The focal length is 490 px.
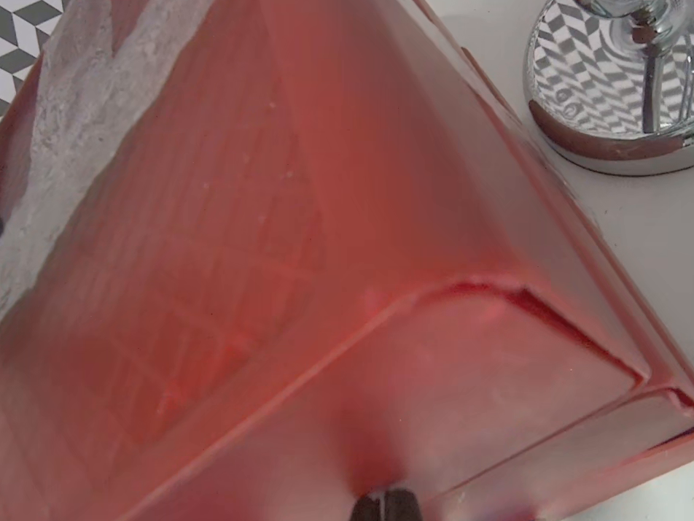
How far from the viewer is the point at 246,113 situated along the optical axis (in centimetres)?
8.1

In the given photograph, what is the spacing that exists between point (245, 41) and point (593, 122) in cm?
24.2

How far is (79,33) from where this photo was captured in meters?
0.170

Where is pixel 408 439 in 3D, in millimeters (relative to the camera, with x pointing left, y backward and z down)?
(-10, -81, 27)

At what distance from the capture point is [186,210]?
0.086m

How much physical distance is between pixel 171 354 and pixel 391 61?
0.053 metres

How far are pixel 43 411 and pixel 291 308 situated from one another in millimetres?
74

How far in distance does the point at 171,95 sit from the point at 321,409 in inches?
2.94

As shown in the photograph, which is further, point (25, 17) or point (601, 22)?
point (25, 17)

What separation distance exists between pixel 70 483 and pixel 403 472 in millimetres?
59

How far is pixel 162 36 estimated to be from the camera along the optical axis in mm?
115

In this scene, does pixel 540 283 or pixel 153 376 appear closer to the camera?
pixel 540 283

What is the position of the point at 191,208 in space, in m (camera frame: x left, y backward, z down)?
(0.027, -0.085, -0.009)

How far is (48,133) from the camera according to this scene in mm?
156

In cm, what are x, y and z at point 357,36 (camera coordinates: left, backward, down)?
(-0.2, -7.3, -3.2)

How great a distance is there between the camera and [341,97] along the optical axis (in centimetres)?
6.7

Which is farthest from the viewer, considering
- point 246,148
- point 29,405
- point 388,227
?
point 29,405

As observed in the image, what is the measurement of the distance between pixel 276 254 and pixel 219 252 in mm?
14

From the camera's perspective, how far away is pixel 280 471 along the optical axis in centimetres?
7.5

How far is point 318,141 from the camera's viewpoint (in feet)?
0.217

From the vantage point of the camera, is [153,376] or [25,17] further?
[25,17]

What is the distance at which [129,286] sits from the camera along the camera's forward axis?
0.305 feet

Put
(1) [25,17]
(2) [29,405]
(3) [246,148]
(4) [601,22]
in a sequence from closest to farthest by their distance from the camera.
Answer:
1. (3) [246,148]
2. (2) [29,405]
3. (4) [601,22]
4. (1) [25,17]
